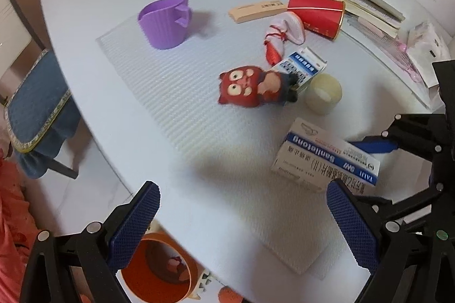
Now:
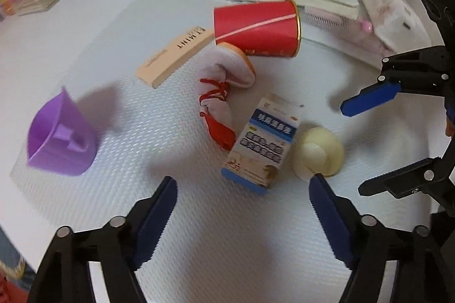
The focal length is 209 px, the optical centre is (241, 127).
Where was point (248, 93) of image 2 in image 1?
[296, 46]
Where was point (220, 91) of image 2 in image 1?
[280, 36]
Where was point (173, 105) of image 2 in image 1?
[247, 35]
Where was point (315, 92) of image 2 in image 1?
[342, 65]
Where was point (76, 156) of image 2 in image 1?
[174, 32]
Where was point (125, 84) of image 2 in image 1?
[218, 14]
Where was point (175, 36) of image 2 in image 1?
[262, 0]
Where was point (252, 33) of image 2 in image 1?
[311, 13]
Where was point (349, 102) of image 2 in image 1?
moved
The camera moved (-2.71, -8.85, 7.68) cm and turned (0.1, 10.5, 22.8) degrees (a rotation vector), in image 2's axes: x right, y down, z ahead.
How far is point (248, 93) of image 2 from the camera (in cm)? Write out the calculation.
Match in image 1: (296, 46)
Lens distortion: too large to triangulate
Depth by eye ≈ 19.2 cm
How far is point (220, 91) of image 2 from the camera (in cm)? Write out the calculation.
Match in image 1: (280, 36)
Lens distortion: too large to triangulate
Depth by eye ≈ 16.8 cm
